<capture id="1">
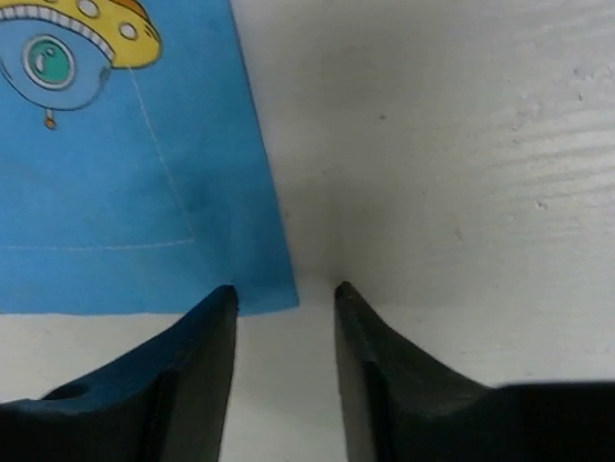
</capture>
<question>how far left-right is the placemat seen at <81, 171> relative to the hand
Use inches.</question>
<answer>left: 2.3</answer>
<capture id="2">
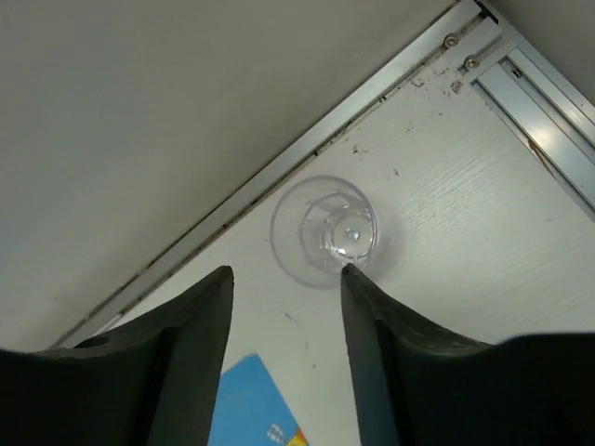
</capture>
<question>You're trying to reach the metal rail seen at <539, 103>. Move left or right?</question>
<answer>right</answer>
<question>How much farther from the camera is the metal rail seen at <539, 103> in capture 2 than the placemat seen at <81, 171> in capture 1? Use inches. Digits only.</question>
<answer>6.1</answer>
